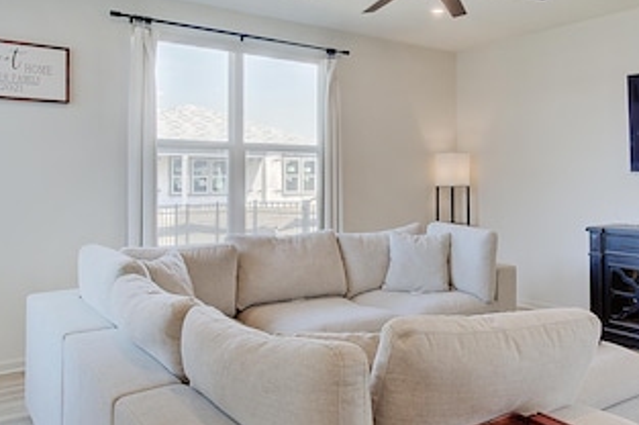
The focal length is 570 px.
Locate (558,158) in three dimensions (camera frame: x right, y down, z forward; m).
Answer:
(2.21, -0.50, 5.01)

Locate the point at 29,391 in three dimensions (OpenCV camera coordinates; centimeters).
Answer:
(-139, 86, 309)

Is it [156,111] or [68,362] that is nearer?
[68,362]

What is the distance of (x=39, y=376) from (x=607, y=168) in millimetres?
4252

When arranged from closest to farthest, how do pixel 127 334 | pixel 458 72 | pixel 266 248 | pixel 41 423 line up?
1. pixel 127 334
2. pixel 41 423
3. pixel 266 248
4. pixel 458 72

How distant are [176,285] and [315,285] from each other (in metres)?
1.09

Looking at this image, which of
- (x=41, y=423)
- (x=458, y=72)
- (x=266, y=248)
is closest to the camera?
(x=41, y=423)

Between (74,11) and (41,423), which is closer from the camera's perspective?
(41,423)

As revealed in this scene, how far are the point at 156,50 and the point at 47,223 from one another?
1.47m

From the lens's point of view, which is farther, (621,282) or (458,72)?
(458,72)

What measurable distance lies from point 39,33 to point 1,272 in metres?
1.61

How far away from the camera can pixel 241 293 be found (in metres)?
3.78

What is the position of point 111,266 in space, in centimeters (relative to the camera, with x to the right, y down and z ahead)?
(-87, 22, 261)

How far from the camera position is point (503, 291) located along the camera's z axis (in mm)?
3905

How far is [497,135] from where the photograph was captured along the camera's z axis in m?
5.64

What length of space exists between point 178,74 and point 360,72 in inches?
67.8

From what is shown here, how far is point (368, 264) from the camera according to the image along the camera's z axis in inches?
163

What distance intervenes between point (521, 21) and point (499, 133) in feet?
3.97

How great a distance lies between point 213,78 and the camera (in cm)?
481

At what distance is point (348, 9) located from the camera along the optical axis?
15.1 feet

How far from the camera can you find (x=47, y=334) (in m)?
2.67

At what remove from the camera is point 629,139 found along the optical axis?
4360 mm

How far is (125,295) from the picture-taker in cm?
227
